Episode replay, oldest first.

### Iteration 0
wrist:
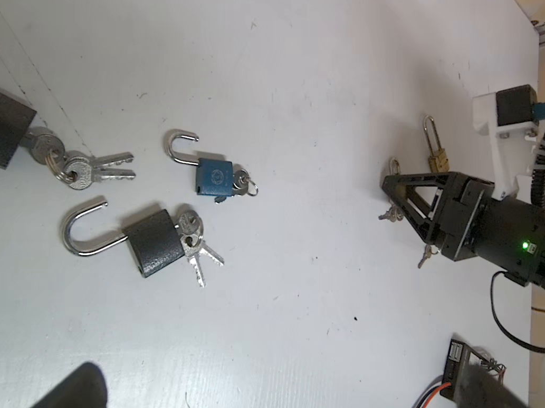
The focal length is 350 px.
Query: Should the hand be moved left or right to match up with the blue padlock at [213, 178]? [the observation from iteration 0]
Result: Left

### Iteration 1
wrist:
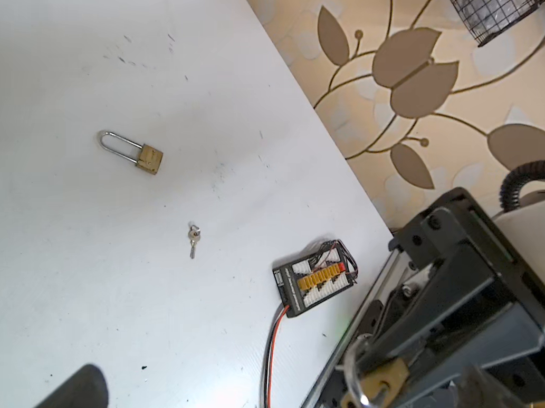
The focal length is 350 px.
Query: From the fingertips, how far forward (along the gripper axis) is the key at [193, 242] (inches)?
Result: 12 inches
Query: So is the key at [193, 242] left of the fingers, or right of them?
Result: Left

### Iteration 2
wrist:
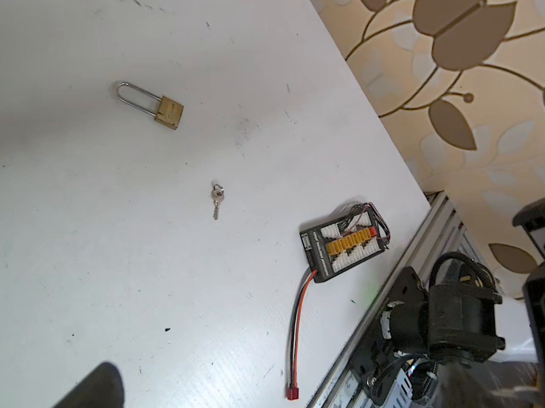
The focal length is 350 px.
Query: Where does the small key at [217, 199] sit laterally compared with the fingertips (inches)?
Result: 3 inches left

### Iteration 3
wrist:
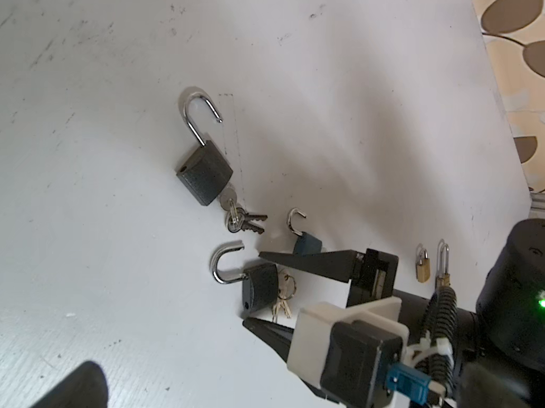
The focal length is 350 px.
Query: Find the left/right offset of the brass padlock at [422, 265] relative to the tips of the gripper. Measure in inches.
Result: 8 inches right
